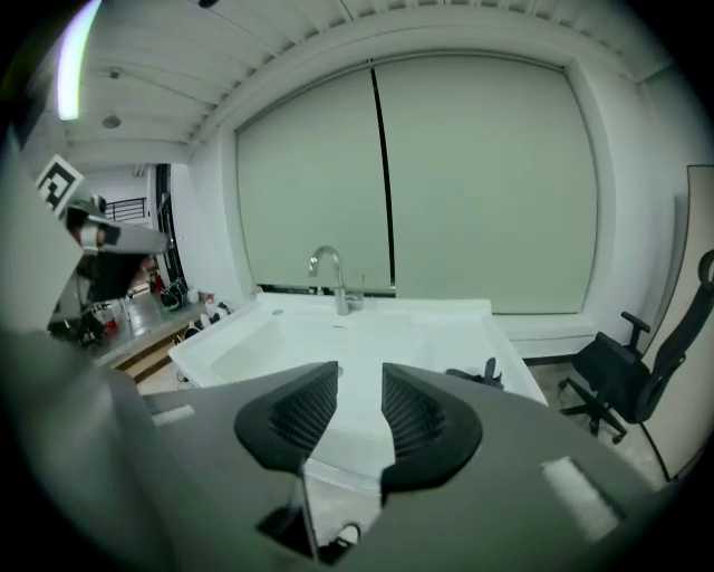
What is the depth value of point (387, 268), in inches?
Looks like 48.9 in.
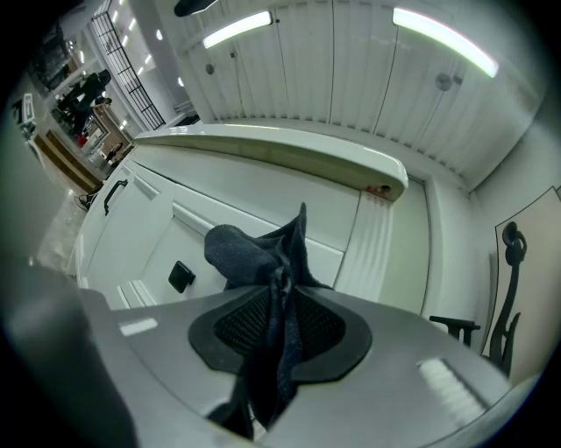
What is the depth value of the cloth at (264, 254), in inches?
Looks like 4.4 in.
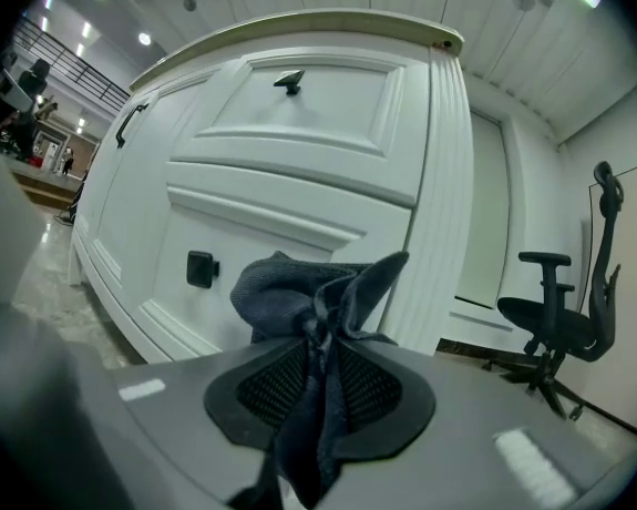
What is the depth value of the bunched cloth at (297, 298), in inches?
Looks like 4.3 in.
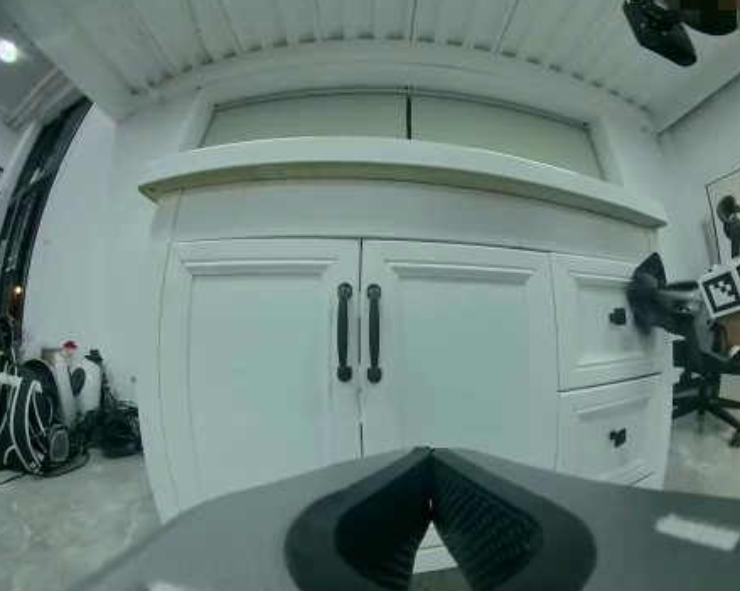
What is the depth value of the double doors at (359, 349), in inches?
Looks like 12.1 in.
